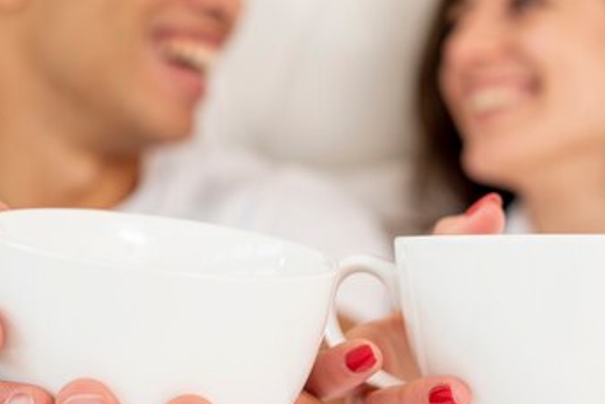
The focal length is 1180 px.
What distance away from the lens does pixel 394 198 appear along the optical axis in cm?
128

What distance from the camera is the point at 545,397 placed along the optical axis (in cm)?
54

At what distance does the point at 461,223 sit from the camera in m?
0.65

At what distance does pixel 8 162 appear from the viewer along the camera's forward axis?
1.22 meters

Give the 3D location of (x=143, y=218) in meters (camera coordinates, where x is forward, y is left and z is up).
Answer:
(0.60, 0.08, -0.01)

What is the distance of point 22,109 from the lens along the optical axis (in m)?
1.23

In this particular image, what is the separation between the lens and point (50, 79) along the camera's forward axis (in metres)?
1.21

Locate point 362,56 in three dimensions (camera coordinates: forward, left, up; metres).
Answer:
(1.34, -0.07, 0.16)

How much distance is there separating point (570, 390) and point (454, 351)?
0.06 metres

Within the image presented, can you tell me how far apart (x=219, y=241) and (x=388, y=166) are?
750 mm

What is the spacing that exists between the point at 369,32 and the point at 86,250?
820 millimetres

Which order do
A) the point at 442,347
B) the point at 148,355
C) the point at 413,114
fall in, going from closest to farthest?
the point at 148,355
the point at 442,347
the point at 413,114

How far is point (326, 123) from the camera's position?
4.39ft

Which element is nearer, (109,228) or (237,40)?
(109,228)

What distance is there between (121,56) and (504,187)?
0.42 metres

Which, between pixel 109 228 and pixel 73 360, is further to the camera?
pixel 109 228

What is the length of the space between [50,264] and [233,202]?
0.69 m

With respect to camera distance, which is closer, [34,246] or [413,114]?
[34,246]

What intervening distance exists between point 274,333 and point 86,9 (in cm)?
76

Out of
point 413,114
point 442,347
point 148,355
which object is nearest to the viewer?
point 148,355

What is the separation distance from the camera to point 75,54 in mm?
1178

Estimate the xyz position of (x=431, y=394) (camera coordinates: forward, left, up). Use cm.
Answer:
(56, -6, -9)

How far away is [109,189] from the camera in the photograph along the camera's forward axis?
1.23m
